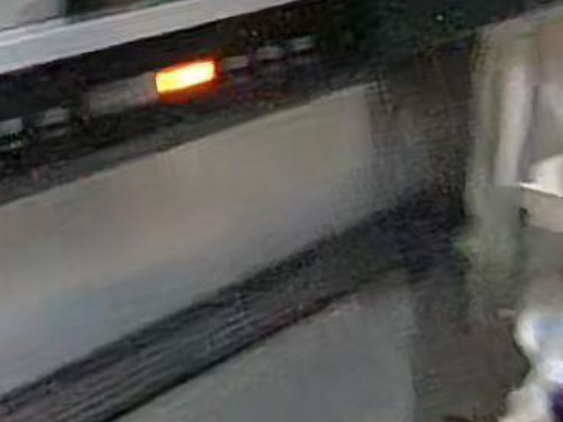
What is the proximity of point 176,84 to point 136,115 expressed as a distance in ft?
0.075

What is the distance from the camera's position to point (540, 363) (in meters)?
0.980

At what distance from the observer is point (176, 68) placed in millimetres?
447

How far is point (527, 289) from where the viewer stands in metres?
0.967

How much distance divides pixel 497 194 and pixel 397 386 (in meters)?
0.213

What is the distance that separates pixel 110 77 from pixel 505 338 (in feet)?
1.993

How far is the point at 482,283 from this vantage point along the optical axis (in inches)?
35.17

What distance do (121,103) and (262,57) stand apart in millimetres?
78

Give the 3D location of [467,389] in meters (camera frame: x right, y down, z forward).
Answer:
(0.181, 0.174, 0.941)

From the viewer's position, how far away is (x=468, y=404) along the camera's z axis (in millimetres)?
940

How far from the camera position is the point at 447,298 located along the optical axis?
90.0cm

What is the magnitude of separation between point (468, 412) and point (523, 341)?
0.100 meters

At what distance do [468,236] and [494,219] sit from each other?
28mm

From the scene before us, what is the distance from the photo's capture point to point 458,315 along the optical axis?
91.5cm

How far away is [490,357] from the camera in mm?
955

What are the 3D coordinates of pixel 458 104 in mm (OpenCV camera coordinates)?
(144, -86, 790)

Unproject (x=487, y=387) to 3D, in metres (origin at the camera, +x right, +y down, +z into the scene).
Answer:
(0.203, 0.175, 0.953)

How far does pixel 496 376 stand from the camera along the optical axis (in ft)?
3.166
